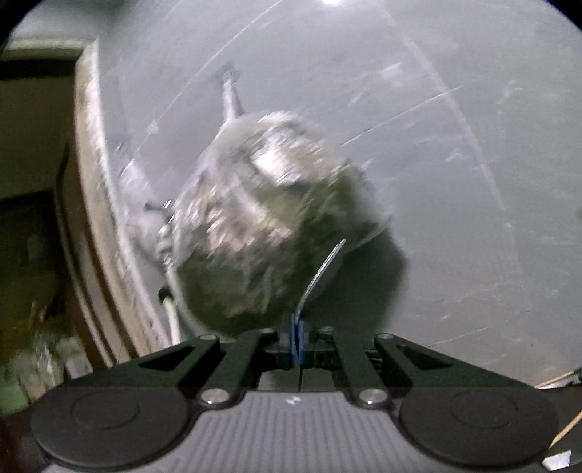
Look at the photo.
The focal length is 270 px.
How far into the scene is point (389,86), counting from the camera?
~28.6 cm

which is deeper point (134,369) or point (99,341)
Point (99,341)

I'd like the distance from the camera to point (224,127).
~33.2 cm

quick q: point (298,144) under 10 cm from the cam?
No

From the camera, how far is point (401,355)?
~7.6 cm

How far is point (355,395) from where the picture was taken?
~5.6 cm

